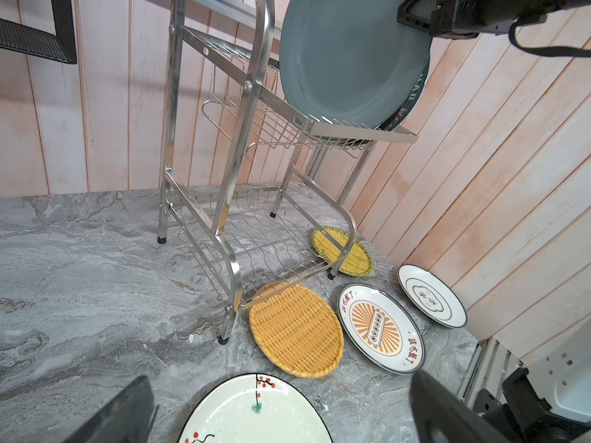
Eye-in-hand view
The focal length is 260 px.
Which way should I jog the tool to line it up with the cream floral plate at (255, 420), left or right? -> Left, as far as I can tell.
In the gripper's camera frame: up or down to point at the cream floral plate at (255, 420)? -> Move the hand down.
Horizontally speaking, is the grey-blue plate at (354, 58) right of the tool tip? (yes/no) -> Yes
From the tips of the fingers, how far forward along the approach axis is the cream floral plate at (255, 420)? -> I'd say 14.5cm.
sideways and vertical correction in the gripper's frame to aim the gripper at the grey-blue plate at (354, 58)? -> You'd move 10.8cm right and 13.6cm up.
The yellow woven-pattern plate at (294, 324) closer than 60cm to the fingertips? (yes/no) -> Yes
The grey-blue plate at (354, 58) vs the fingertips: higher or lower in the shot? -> In the shot, the grey-blue plate at (354, 58) appears higher than the fingertips.
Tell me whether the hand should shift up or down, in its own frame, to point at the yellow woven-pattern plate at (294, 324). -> It's down.
